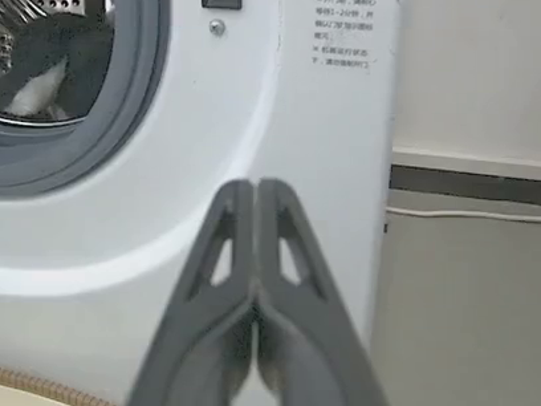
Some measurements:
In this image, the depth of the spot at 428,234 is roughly 95.5 centimeters.
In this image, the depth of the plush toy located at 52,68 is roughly 58.8 centimeters.
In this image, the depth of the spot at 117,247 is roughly 47.9 centimeters.
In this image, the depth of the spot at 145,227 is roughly 46.3 centimeters.
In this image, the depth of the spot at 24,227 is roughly 49.3 centimeters.
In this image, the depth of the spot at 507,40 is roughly 88.5 centimeters.
